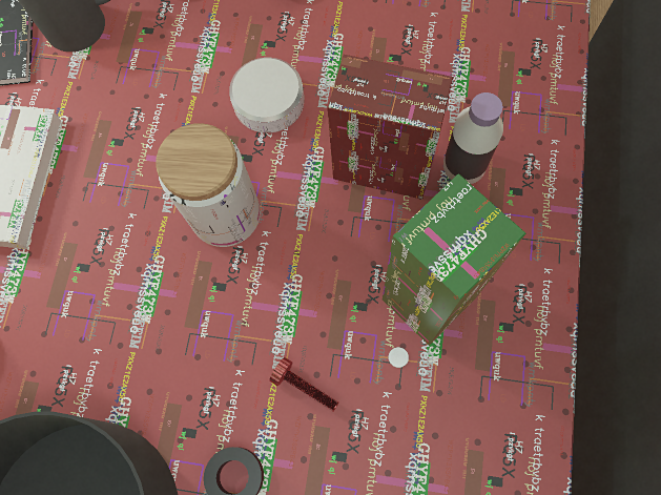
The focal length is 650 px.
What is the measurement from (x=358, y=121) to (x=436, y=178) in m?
0.176

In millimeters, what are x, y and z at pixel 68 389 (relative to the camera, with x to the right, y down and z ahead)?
(-276, 150, 691)

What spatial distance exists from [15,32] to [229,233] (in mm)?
402

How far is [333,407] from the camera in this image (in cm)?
65.8

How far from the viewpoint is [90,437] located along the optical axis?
0.671m

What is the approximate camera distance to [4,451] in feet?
2.077

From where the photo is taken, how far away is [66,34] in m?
0.783

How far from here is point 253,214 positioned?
2.309 feet

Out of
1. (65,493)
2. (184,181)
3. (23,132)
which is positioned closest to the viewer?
(184,181)

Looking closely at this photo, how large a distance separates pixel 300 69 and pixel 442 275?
0.409m

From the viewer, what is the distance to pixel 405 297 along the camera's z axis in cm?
61.6

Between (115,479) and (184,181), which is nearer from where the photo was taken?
(184,181)

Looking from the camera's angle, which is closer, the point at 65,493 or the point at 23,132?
the point at 65,493

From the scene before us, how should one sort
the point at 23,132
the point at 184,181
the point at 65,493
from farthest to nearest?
the point at 23,132
the point at 65,493
the point at 184,181

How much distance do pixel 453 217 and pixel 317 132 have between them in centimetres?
31.2

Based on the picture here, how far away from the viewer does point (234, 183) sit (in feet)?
2.008

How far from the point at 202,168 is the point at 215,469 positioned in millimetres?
294

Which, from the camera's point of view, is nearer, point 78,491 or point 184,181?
point 184,181

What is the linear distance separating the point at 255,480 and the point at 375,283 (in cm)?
23.7

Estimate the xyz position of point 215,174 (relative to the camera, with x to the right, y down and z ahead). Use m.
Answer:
(-0.104, -0.066, 0.595)

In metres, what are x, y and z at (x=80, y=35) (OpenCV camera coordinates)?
(-0.304, -0.258, 0.794)

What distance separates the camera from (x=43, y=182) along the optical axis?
76.2 cm

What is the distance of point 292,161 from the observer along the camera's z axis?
761 mm
